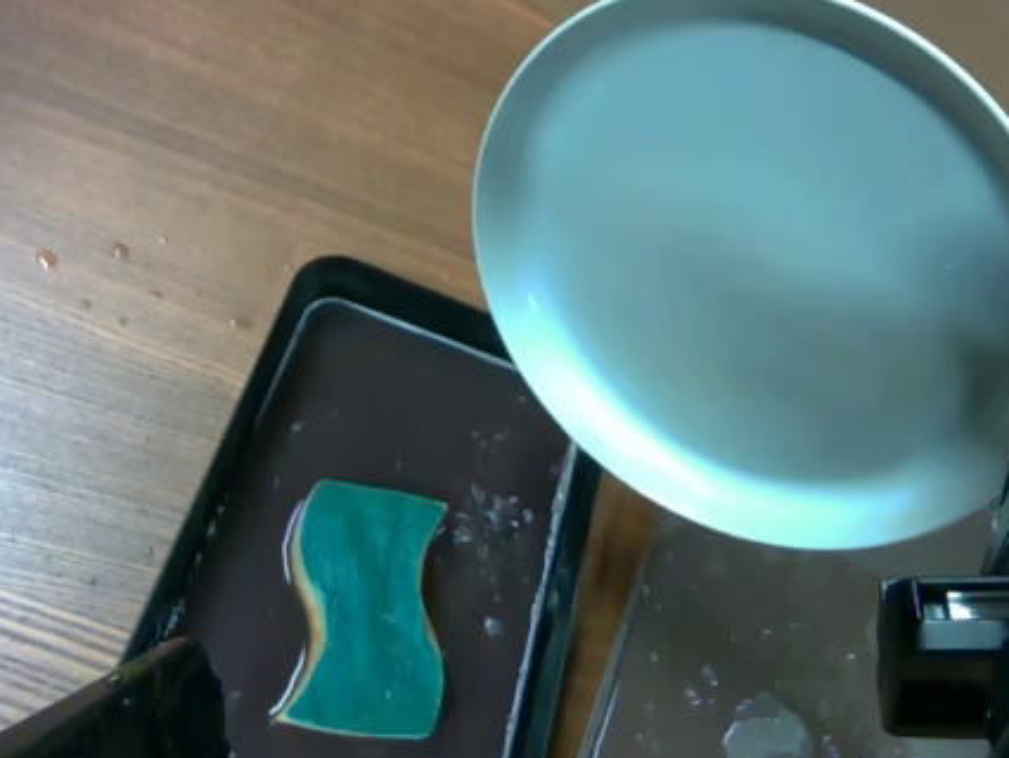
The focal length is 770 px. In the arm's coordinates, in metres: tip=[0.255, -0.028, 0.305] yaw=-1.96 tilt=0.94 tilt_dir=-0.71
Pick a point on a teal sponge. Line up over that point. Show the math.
Teal sponge: at (370, 607)
Where the gripper would land: (341, 722)
Gap right in the image ~ 0.005 m
Gap up in the image ~ 0.051 m
Image right, in the arm's axes = (cos(yaw), sin(yaw)) = (cos(-1.96), sin(-1.96)) = (-0.379, -0.925)
Image up, in the arm's axes = (-sin(yaw), cos(yaw)) = (0.925, -0.379)
Move = gap right * image right + gap up * image up = 0.005 * (-0.379, -0.925) + 0.051 * (0.925, -0.379) = (0.045, -0.024) m
New position = tip + move = (0.255, -0.028) + (0.045, -0.024) = (0.300, -0.052) m
Length of the move = sqrt(0.045**2 + (-0.024)**2) = 0.051 m
Lined up to begin with (within 0.02 m)? 0.051 >= 0.02, so no
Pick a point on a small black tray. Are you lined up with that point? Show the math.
Small black tray: at (235, 453)
Where the gripper would land: (341, 722)
Gap right in the image ~ -0.067 m
Gap up in the image ~ 0.122 m
Image right, in the arm's axes = (cos(yaw), sin(yaw)) = (cos(-1.96), sin(-1.96)) = (-0.379, -0.925)
Image up, in the arm's axes = (-sin(yaw), cos(yaw)) = (0.925, -0.379)
Move = gap right * image right + gap up * image up = -0.067 * (-0.379, -0.925) + 0.122 * (0.925, -0.379) = (0.138, 0.016) m
New position = tip + move = (0.255, -0.028) + (0.138, 0.016) = (0.393, -0.012) m
Length of the move = sqrt(0.138**2 + 0.016**2) = 0.139 m
Lined up (within 0.02 m)? 0.139 >= 0.02, so no
